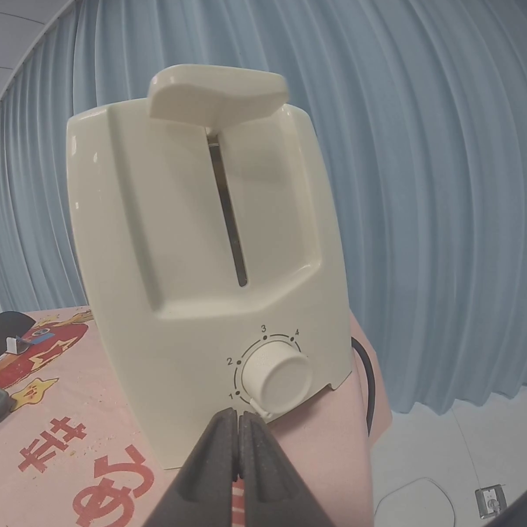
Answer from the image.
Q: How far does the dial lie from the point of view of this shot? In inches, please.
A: Looks like 3.5 inches.
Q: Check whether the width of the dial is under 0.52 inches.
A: no
